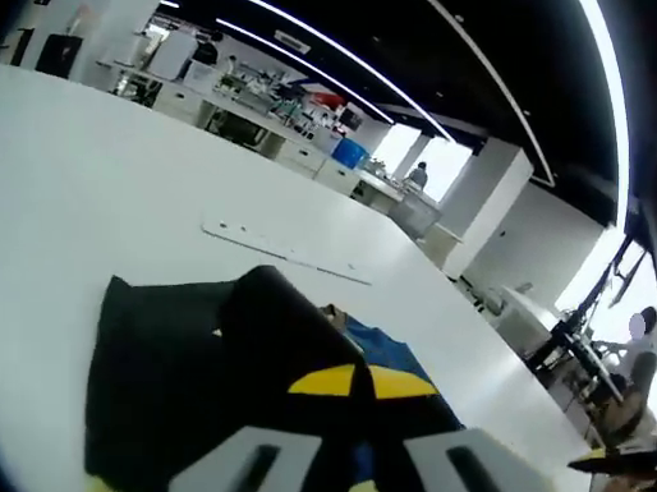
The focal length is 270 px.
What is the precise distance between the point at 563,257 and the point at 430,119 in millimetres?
3696

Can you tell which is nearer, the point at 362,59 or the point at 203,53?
the point at 203,53

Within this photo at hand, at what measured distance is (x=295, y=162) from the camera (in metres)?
2.23

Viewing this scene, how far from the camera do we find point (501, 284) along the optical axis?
13.174 ft

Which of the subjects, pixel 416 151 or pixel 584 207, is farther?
pixel 416 151

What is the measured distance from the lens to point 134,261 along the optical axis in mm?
211

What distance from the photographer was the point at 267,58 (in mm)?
5096

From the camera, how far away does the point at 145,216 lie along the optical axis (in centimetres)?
27.3

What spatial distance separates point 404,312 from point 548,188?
517.7 centimetres

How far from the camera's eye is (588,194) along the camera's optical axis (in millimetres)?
2774

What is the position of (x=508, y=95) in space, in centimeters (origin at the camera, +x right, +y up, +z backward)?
(208.8, 186.8, -234.3)

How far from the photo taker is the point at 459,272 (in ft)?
13.81

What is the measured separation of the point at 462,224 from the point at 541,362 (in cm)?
359.6

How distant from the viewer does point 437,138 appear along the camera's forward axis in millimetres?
5413

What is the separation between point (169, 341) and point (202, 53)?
4591 mm

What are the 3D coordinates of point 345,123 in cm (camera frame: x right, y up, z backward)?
(28.6, 237.6, -485.1)

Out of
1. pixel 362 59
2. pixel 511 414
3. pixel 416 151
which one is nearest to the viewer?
pixel 511 414

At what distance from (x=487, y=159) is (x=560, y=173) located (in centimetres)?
133.6

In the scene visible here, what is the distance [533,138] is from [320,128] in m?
2.94

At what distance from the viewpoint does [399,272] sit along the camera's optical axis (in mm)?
599

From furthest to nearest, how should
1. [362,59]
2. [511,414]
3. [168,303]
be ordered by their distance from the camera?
[362,59] → [511,414] → [168,303]

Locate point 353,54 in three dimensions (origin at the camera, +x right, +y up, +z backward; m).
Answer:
(0.336, 3.422, -3.925)

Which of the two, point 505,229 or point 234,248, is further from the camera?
point 505,229
